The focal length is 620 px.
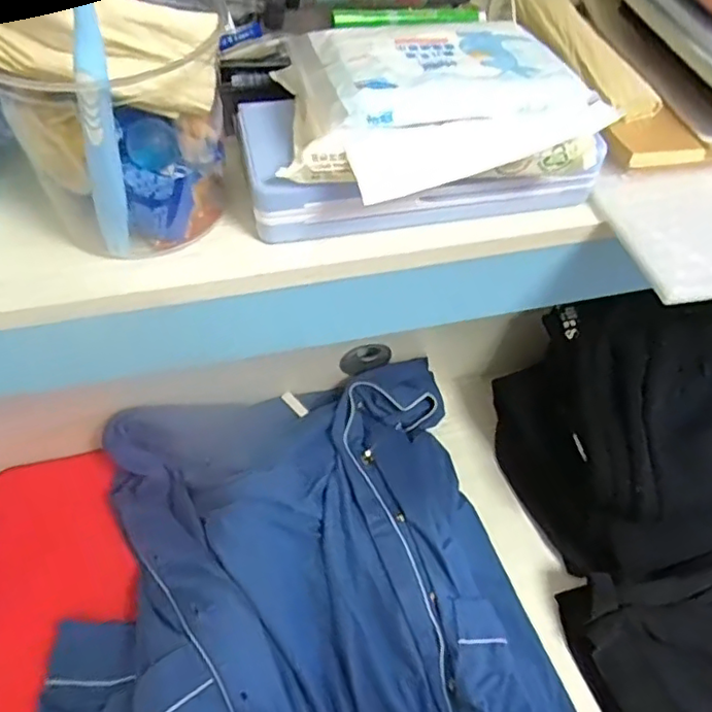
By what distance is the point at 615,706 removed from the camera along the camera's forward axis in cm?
63.0

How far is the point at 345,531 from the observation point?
691 millimetres

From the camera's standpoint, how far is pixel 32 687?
0.642m

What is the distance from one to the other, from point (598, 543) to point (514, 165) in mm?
508

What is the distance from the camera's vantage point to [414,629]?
648 millimetres

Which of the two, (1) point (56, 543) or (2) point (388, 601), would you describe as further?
(1) point (56, 543)

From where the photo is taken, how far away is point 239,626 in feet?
2.016

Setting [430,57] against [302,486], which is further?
[302,486]

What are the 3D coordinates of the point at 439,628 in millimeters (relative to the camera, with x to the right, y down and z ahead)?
(86, 281, 646)

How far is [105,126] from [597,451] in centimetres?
57.6

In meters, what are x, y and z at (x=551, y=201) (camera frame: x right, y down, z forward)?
(0.114, -0.090, 0.361)

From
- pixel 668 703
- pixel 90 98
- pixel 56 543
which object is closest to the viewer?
pixel 90 98

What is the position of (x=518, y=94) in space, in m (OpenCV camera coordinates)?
(0.082, -0.132, 0.313)

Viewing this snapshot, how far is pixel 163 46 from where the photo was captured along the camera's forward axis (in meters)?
0.271

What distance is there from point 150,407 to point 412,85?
56.6 cm

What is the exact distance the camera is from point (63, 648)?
637mm

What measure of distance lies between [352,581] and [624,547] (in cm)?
29.2

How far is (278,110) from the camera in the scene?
345 millimetres

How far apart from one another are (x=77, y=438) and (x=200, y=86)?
606 millimetres

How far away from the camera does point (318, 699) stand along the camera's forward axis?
62.1 cm

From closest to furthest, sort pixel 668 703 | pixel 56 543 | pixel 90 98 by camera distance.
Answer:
pixel 90 98
pixel 668 703
pixel 56 543

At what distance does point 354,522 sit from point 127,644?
10.29 inches

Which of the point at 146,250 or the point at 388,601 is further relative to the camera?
the point at 388,601
